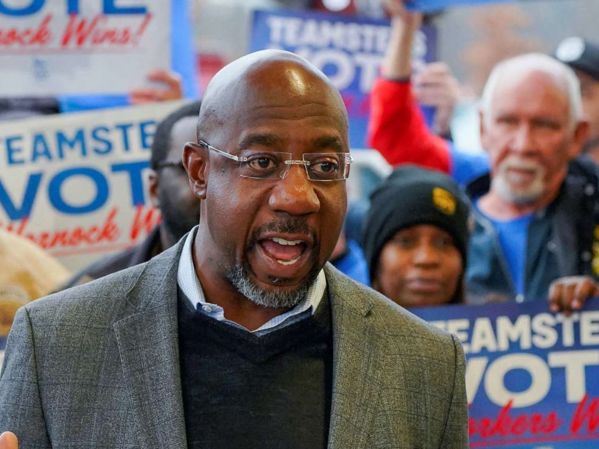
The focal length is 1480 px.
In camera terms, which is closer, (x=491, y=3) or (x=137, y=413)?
(x=137, y=413)

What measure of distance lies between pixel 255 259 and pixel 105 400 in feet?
1.12

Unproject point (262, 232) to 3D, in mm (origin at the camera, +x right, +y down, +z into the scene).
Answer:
(-60, 13, 2400)

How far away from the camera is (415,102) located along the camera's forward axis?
5.20m

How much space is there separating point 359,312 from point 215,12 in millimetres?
4018

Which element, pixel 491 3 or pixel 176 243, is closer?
pixel 176 243

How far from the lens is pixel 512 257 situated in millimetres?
4828

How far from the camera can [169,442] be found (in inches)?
93.2

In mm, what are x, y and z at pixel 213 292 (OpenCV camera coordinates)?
(-147, 116, 2530)

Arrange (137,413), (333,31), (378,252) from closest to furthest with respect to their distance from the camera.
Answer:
(137,413), (378,252), (333,31)

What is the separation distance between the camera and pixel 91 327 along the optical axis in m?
2.49

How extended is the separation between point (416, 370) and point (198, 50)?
13.2 ft

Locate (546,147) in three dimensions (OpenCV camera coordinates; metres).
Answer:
(0.79, -0.25, 4.85)

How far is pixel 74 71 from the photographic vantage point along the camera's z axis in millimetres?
4909

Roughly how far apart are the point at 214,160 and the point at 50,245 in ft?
7.99

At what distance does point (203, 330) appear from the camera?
2.51 m

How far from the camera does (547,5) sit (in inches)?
233

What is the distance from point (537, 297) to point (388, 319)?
2.27 metres

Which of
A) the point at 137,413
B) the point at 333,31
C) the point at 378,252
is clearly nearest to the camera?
the point at 137,413

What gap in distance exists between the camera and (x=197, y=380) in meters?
2.47

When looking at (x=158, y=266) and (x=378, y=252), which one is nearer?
(x=158, y=266)

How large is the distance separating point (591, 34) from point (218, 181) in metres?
3.69

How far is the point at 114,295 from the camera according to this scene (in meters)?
2.54
